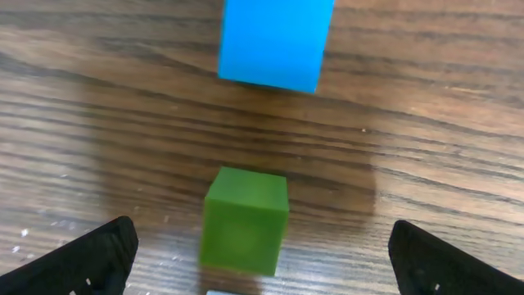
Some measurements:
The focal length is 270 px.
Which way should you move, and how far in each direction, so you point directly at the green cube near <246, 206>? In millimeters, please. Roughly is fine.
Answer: The end effector points straight at the green cube near <246, 206> after shifting 4 mm left and 21 mm up.
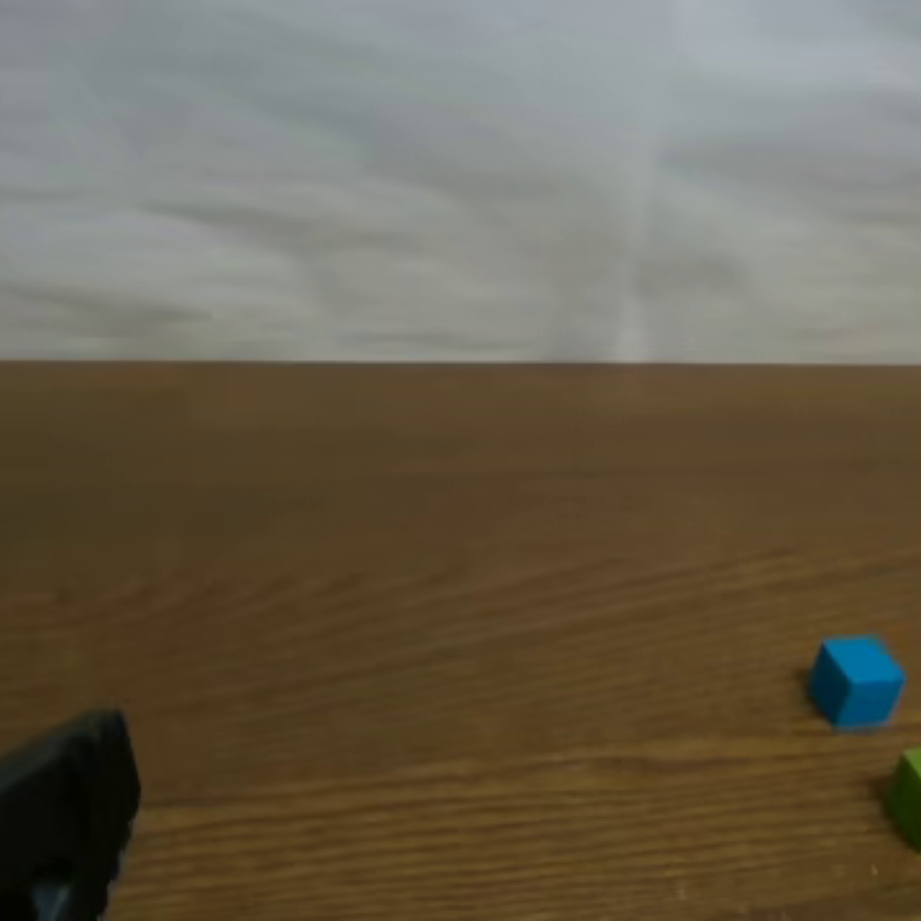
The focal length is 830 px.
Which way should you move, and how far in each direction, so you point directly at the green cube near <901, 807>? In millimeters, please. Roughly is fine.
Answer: The end effector points straight at the green cube near <901, 807> after shifting 134 mm right and 181 mm down.
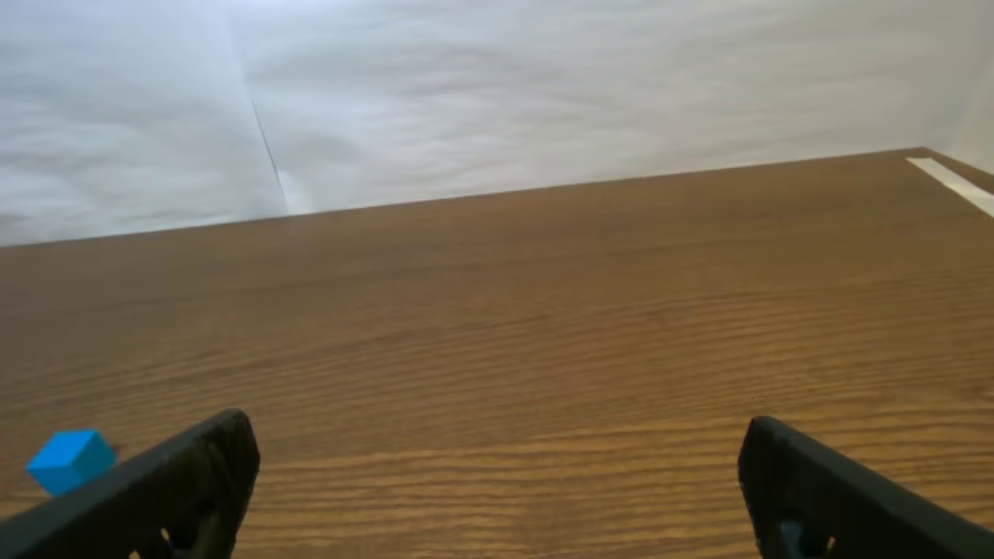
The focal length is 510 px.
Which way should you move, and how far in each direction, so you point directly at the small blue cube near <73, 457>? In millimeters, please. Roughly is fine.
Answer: The end effector points straight at the small blue cube near <73, 457> after shifting 253 mm left and 158 mm down.
